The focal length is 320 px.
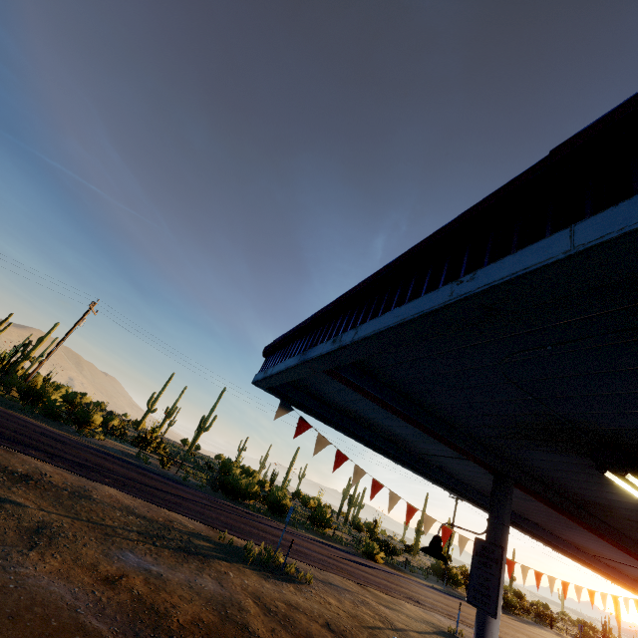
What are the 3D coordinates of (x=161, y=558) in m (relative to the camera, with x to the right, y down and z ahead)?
(-3.74, 5.70, 7.59)

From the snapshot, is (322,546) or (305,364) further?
(322,546)

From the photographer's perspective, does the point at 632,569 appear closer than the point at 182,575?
No

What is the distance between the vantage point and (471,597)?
434 centimetres

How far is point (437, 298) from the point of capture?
7.06ft

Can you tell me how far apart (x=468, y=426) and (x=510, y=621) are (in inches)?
1304

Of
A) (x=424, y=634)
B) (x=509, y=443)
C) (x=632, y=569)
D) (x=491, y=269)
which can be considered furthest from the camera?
(x=424, y=634)

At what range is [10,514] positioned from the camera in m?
6.41

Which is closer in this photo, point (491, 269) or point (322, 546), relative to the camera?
point (491, 269)

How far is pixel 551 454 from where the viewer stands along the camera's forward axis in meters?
4.05

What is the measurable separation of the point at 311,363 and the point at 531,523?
8291mm

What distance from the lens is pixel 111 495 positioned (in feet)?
34.0

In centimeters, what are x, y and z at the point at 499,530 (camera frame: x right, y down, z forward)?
(258, 302, 455)

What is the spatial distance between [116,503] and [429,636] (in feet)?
38.1

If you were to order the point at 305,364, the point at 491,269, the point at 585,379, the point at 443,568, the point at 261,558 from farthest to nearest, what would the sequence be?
the point at 443,568
the point at 261,558
the point at 305,364
the point at 585,379
the point at 491,269

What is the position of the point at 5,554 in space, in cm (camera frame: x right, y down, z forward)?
(-509, 383, 518)

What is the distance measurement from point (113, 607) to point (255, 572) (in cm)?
552

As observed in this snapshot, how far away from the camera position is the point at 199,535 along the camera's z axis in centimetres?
1051

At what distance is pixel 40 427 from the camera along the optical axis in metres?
16.6

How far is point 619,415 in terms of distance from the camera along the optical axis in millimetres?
2787

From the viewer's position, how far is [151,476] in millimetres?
16875

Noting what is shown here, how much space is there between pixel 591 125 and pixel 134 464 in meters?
22.7

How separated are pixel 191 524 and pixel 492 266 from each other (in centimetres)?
1333
